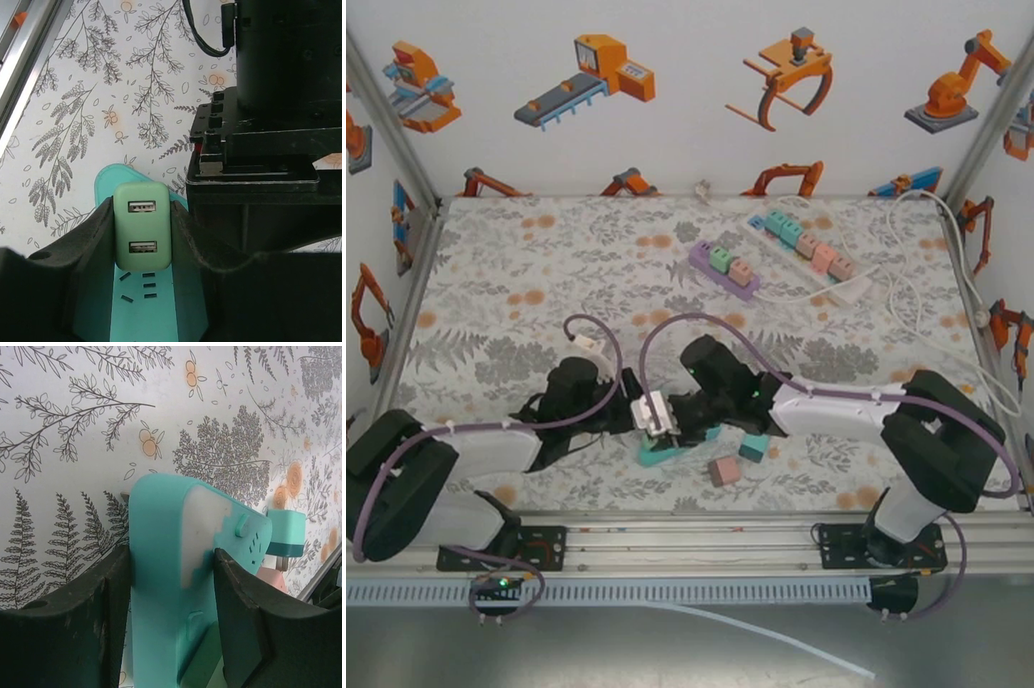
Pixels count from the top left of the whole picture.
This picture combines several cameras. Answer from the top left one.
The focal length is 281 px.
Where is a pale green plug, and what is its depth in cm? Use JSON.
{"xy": [143, 226], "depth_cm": 12.5}
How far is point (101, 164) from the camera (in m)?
0.21
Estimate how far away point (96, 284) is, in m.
0.08
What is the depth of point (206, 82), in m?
0.24
